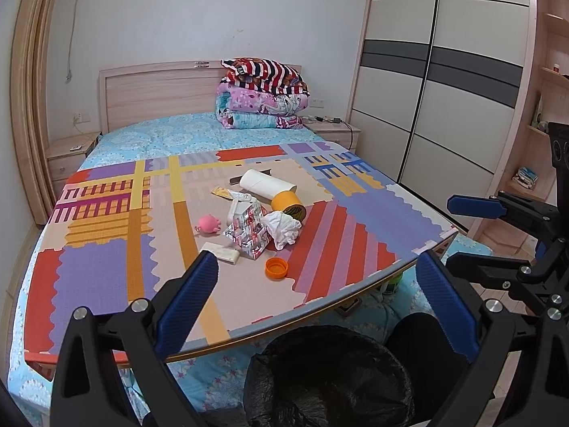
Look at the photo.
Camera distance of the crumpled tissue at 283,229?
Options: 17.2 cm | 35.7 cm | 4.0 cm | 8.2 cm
35.7 cm

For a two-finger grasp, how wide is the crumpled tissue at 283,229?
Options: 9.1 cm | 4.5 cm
4.5 cm

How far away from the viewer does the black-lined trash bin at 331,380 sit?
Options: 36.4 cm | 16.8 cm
36.4 cm

